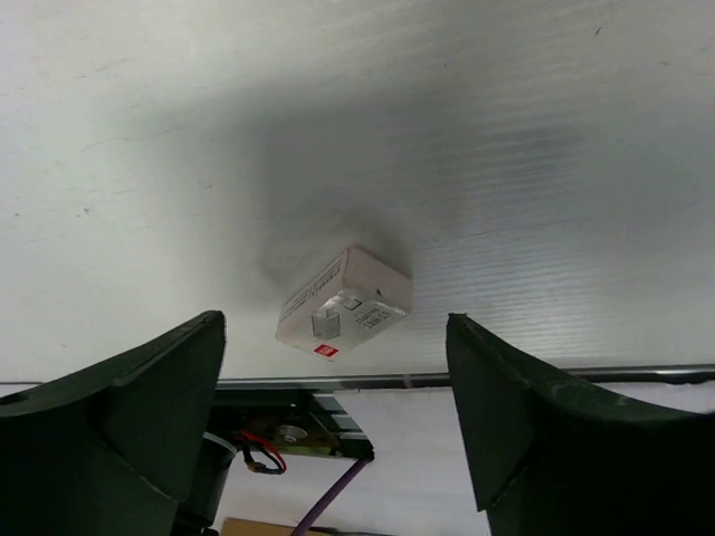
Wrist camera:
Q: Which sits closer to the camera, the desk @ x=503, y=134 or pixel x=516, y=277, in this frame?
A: The desk @ x=503, y=134, it seems.
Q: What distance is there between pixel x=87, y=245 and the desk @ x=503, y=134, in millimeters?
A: Approximately 166 millimeters.
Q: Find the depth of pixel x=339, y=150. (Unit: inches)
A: Maybe 5.0 inches.
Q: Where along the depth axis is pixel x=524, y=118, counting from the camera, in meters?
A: Its depth is about 0.112 meters.
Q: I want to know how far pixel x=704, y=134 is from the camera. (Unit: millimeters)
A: Pixel x=704, y=134 sits about 108 millimeters away.
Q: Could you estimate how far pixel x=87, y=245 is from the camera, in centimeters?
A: Somewhere near 18.2 centimeters.
